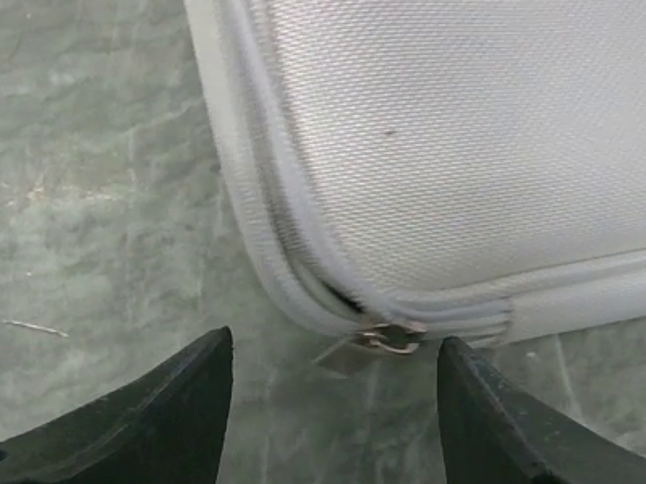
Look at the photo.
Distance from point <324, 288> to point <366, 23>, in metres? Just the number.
0.057
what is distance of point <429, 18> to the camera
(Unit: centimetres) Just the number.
13.9
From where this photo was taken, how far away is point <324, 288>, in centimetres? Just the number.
13.6
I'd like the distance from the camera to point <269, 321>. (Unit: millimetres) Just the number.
220
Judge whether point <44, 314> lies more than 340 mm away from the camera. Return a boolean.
false
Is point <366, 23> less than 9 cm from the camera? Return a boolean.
false
